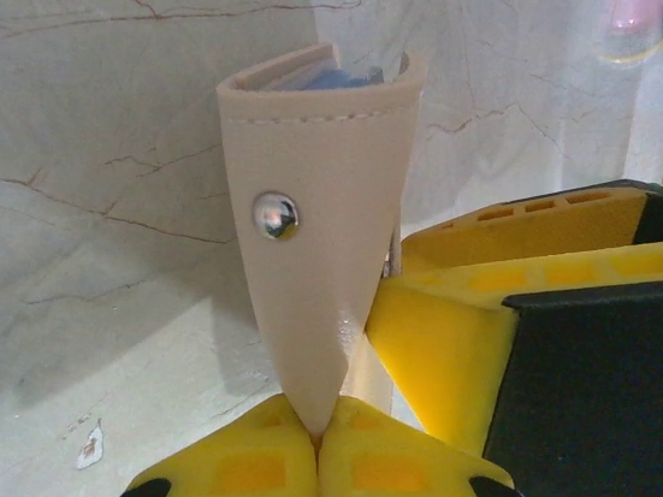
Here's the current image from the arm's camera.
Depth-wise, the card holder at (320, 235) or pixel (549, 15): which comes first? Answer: For the card holder at (320, 235) versus pixel (549, 15), closer to the camera is the card holder at (320, 235).
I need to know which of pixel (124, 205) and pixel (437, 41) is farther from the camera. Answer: Of pixel (124, 205) and pixel (437, 41), the one farther from the camera is pixel (437, 41).
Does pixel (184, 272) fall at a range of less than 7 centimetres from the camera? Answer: No.
